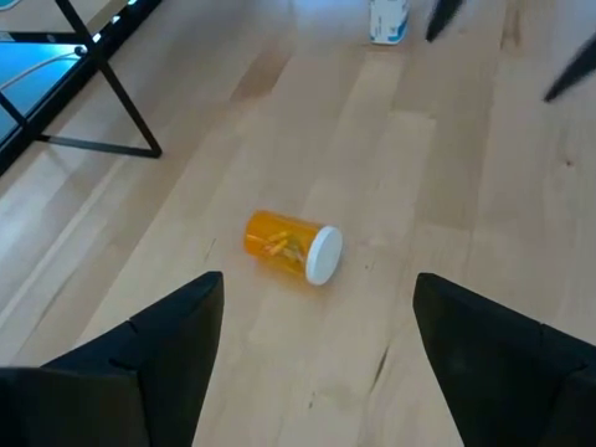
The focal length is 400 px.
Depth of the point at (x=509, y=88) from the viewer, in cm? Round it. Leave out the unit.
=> 40
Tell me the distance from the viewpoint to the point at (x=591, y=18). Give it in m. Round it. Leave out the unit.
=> 0.45
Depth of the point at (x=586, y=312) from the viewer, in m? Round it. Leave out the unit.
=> 0.27
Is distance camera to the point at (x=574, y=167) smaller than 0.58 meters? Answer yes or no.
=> Yes.
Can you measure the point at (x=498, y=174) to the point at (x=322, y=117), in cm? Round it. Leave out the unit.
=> 18
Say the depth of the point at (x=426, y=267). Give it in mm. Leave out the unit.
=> 310
